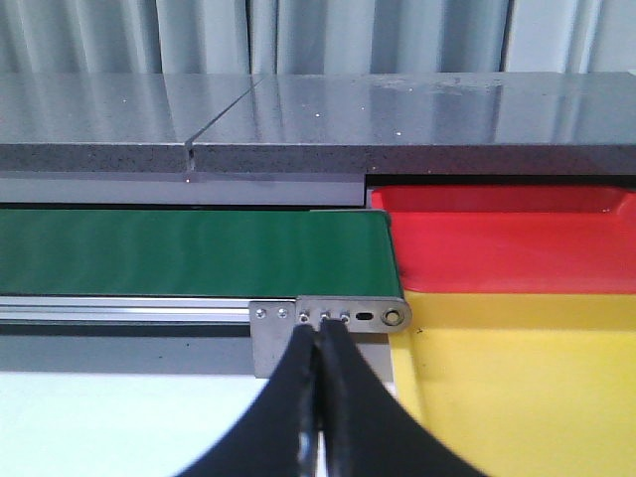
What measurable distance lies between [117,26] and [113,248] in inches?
40.20

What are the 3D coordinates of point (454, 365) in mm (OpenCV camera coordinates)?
(106, 105, 374)

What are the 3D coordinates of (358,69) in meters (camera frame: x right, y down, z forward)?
(0.109, -0.396, 1.231)

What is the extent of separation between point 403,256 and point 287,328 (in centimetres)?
21.7

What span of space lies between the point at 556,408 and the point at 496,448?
0.194ft

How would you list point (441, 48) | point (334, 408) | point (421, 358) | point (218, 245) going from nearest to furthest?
point (334, 408)
point (421, 358)
point (218, 245)
point (441, 48)

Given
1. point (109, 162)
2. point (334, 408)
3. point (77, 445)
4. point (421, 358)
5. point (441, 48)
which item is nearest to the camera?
point (334, 408)

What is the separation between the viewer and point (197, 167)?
0.625 meters

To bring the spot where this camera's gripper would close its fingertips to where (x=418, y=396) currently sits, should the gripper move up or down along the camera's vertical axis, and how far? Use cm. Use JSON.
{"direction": "down", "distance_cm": 7.9}

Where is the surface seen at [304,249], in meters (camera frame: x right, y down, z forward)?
(-0.009, 0.019, 0.408)

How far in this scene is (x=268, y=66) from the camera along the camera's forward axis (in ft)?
4.026

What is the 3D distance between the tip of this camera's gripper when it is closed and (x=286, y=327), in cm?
23.8

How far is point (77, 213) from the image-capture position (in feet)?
1.598

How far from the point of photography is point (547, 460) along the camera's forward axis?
0.298m

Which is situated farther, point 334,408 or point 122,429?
point 122,429

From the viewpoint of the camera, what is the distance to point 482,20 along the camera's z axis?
1170mm

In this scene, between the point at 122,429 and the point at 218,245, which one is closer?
the point at 122,429

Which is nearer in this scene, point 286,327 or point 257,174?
point 286,327

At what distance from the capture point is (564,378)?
0.360 meters

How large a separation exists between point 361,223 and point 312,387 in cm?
37.3

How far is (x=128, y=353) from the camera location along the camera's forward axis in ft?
1.310

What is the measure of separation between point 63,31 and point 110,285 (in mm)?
1159

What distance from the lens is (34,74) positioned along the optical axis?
47.39 inches

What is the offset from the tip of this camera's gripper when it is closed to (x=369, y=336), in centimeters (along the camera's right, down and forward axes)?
(4.0, 5.5, 27.3)

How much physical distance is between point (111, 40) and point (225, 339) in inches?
42.95

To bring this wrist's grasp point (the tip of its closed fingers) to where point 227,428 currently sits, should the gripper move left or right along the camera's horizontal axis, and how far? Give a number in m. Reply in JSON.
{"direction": "left", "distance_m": 0.062}

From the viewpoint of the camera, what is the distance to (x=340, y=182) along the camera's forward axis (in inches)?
24.89
